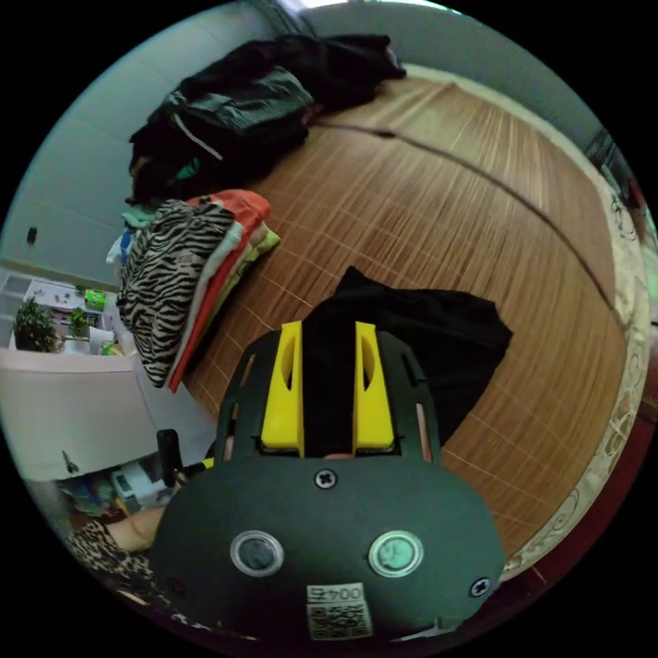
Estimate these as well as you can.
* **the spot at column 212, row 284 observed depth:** 11 inches
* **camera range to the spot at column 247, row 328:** 13 inches
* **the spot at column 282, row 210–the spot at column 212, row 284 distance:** 8 inches
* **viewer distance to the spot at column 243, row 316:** 13 inches
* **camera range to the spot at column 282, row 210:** 13 inches
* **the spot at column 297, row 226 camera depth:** 13 inches
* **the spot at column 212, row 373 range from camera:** 14 inches
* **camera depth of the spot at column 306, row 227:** 13 inches
